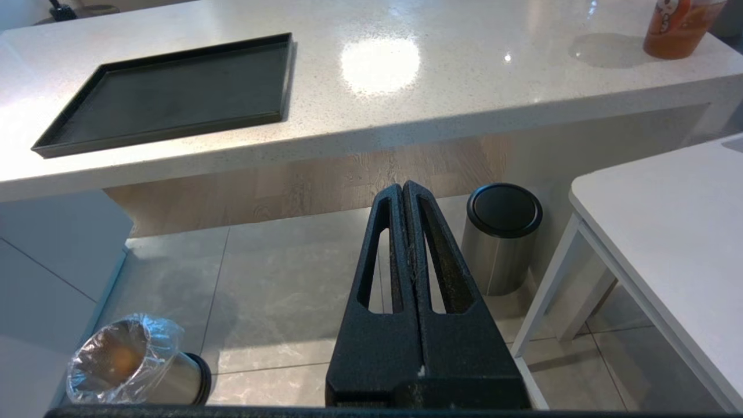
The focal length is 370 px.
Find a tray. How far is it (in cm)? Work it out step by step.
Position in the image: (75, 136)
Edge pixels: (58, 115), (291, 76)
Size in pixels = √((291 - 58)² + (115 - 76)²) = 236 px
True size ≈ 36.9 cm
Depth = focal length · true size / size in pixels = 370 · 36.9 / 236 = 57.9 cm
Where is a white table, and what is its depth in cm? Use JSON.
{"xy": [667, 231], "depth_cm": 43.4}
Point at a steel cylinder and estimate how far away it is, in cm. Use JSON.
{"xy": [502, 238], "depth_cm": 97.9}
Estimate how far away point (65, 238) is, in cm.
112.2
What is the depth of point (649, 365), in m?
1.001
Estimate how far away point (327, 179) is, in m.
1.611
